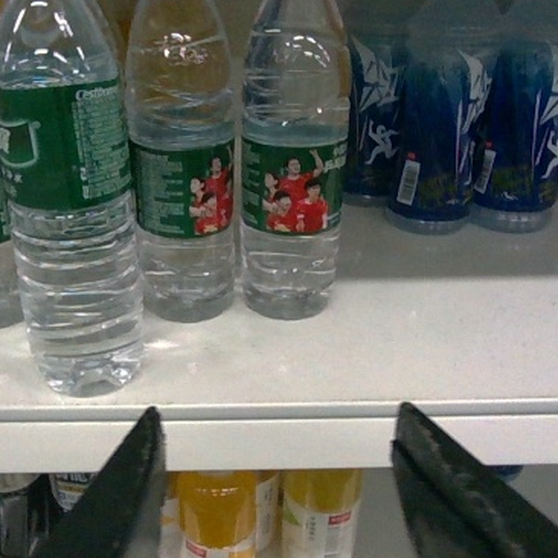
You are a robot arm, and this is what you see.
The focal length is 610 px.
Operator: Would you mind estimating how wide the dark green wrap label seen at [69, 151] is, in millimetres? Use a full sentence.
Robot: The span of the dark green wrap label seen at [69, 151] from edge to edge is 55 millimetres.
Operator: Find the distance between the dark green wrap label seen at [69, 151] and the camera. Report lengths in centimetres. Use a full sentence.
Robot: The estimated depth of the dark green wrap label seen at [69, 151] from the camera is 26.2 centimetres.
